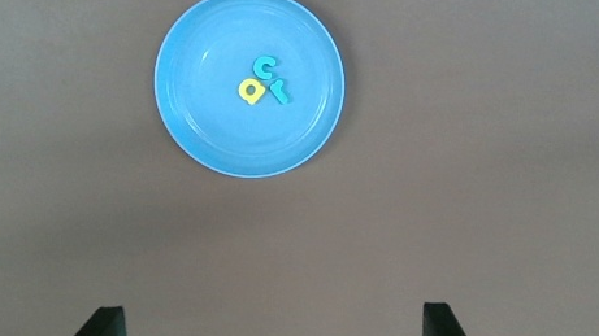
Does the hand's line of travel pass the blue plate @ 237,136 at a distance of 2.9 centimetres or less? nope
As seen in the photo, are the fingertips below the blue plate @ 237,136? yep
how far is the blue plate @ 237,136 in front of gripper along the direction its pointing 39.3 centimetres
